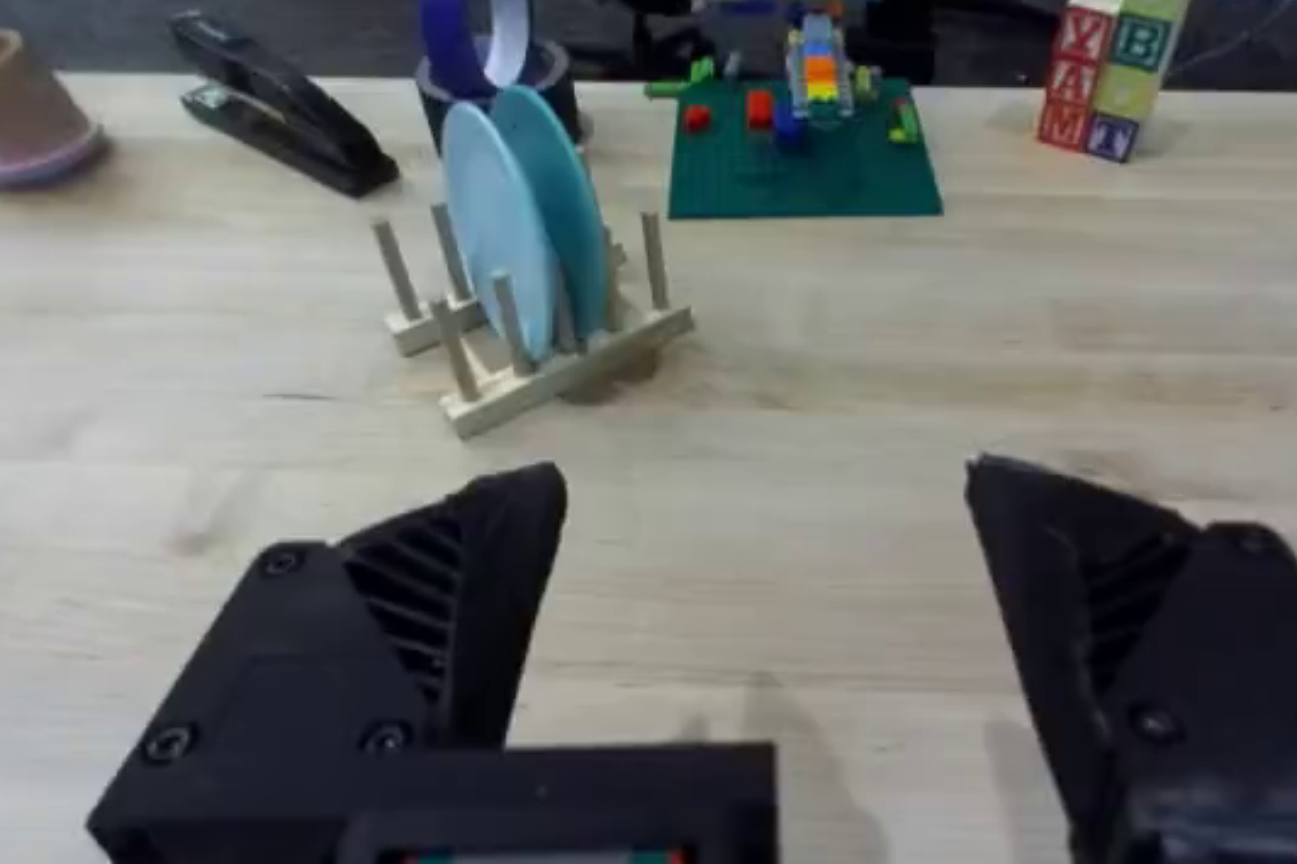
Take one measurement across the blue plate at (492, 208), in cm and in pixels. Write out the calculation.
True size ~ 11.0 cm
Edge pixels: (461, 102), (538, 359)
Apparent size = sqrt((538 - 461)**2 + (359 - 102)**2) = 268 px
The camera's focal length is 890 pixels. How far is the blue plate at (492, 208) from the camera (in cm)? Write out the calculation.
Depth = focal length * true size / apparent size = 890 * 11.0 / 268 = 36.5 cm
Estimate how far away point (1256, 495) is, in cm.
37.8
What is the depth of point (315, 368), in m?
0.434
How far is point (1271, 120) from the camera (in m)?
0.591
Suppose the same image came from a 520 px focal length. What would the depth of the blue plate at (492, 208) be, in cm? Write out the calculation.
Depth = focal length * true size / apparent size = 520 * 11.0 / 268 = 21.3 cm
